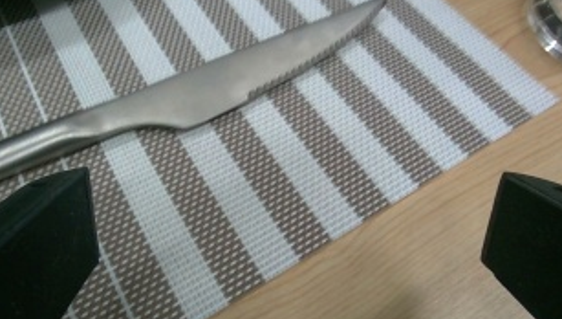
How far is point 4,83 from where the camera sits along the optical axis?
12.8 cm

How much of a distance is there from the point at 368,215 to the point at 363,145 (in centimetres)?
2.4

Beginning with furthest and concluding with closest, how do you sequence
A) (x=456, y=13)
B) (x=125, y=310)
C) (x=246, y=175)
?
(x=456, y=13), (x=246, y=175), (x=125, y=310)

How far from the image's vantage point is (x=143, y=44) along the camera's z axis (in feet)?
0.468

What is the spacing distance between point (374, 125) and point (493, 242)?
0.197 ft

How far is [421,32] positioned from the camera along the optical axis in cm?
16.3

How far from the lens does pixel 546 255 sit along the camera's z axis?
7.4cm

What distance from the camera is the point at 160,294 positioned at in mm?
101

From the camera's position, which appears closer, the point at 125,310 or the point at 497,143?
the point at 125,310

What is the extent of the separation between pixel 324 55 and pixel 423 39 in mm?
43

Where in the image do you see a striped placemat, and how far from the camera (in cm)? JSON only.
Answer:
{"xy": [341, 134], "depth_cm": 13.3}

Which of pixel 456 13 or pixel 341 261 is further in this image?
pixel 456 13

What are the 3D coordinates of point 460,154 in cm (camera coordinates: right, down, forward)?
(5.9, -0.1, 13.5)

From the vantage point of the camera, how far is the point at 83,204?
7.7cm

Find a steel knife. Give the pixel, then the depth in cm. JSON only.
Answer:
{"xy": [185, 105], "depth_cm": 12.6}

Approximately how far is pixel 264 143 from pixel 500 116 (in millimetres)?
85

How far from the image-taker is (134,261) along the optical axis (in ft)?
0.342

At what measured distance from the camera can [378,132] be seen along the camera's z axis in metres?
0.135

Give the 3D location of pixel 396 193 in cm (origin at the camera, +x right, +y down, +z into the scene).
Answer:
(3.5, 1.1, 12.5)
